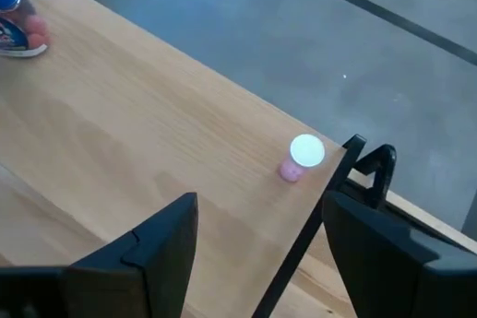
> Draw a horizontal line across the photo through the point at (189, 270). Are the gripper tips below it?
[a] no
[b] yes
[a] no
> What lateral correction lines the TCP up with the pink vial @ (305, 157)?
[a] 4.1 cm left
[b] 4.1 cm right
[b] 4.1 cm right
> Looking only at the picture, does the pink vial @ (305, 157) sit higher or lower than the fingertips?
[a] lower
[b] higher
[b] higher
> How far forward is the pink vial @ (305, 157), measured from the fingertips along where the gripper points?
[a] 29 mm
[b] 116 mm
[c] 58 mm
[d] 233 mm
[b] 116 mm
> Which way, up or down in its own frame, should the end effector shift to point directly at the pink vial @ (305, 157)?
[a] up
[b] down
[b] down
